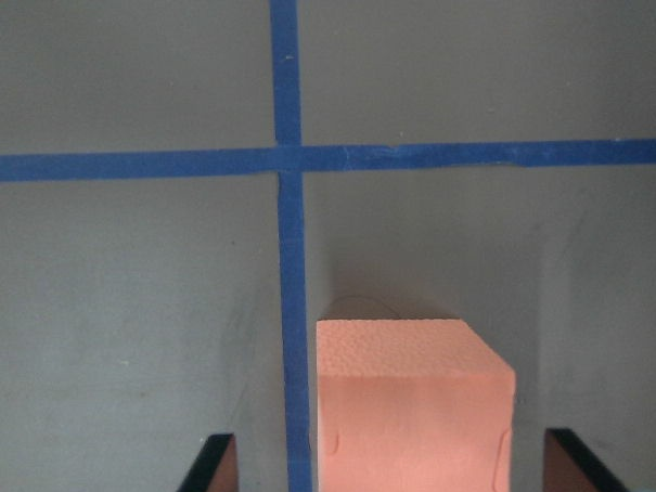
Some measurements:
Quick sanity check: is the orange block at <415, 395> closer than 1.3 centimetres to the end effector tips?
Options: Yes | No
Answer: No
